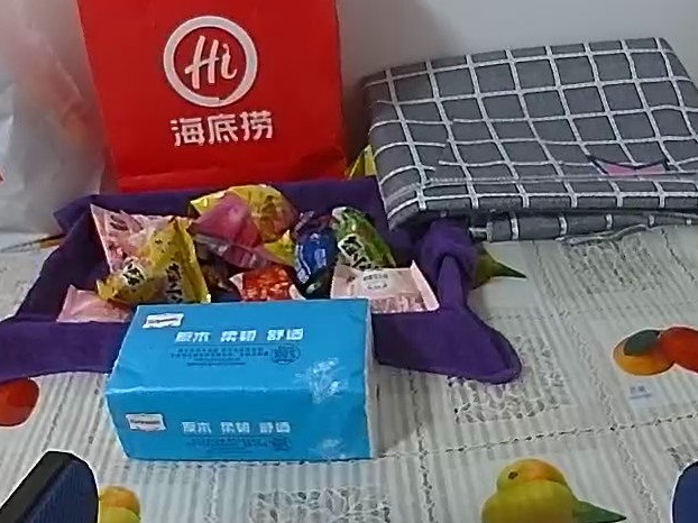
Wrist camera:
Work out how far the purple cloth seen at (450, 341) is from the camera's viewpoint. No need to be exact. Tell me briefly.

Approximately 452 millimetres.

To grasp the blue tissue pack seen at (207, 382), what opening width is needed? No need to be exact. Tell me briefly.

97 millimetres

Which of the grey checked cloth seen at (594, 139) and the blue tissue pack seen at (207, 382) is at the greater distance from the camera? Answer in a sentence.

The grey checked cloth is further away.

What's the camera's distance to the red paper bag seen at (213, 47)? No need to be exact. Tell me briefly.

Roughly 567 millimetres.

